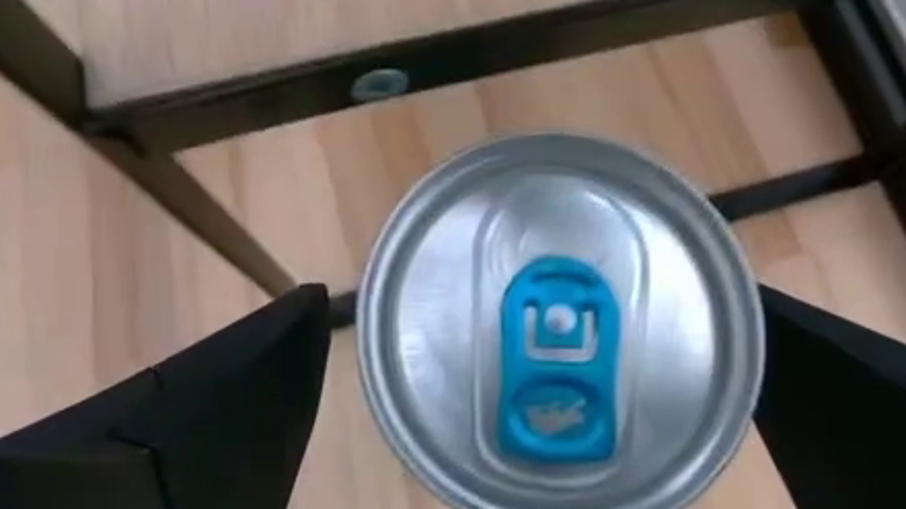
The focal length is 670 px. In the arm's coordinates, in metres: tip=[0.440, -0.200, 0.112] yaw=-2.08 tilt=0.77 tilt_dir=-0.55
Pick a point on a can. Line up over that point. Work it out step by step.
Can: pixel (557, 308)
Spot straight below the gripper: (535, 305)
Offset right in the image ≈ -0.001 m
Offset up in the image ≈ -0.006 m
Image right, in the arm's axes = (cos(yaw), sin(yaw)) = (cos(-2.08), sin(-2.08)) = (-0.487, -0.873)
Image up, in the arm's axes = (-sin(yaw), cos(yaw)) = (0.873, -0.487)
Move = offset right × image right + offset up × image up = -0.001 × (-0.487, -0.873) + (-0.006) × (0.873, -0.487) = (-0.005, 0.004) m
Target = tip + move = (0.440, -0.200) + (-0.005, 0.004) = (0.435, -0.196) m
Distance to move = √((-0.005)² + 0.004²) = 0.006 m
Lined up already (within 0.02 m)? 0.006 < 0.02, so yes
